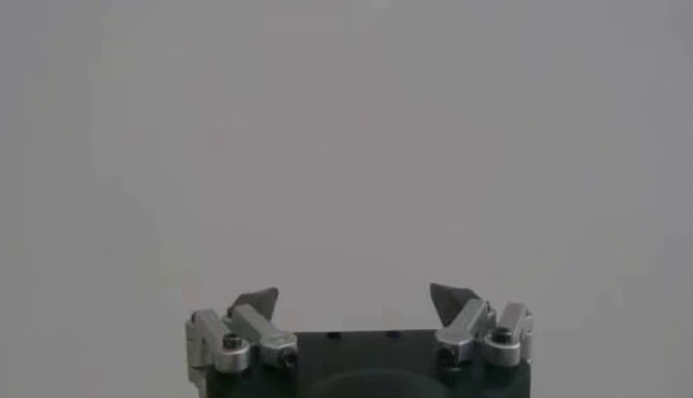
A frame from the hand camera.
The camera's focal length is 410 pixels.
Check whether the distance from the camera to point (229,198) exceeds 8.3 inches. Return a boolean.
true
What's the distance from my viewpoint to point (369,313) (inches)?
16.3
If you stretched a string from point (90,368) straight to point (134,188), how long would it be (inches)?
7.3
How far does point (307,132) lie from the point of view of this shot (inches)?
17.3
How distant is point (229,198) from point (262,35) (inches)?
6.9
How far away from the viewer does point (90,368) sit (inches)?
15.9
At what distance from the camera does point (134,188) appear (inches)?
16.7
